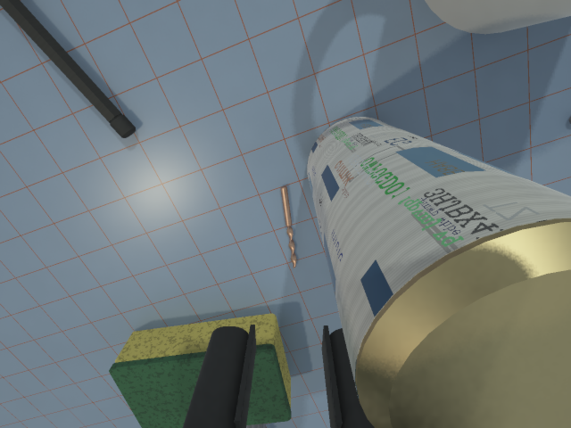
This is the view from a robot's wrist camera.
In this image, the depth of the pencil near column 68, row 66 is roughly 14.0 cm.
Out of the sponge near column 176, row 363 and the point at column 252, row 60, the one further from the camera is the sponge near column 176, row 363.
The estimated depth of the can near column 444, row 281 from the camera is 3.9 cm.
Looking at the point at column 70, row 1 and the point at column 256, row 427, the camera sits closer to the point at column 70, row 1.
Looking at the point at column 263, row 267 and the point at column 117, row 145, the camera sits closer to the point at column 117, row 145.
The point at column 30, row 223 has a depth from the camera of 18.2 cm.
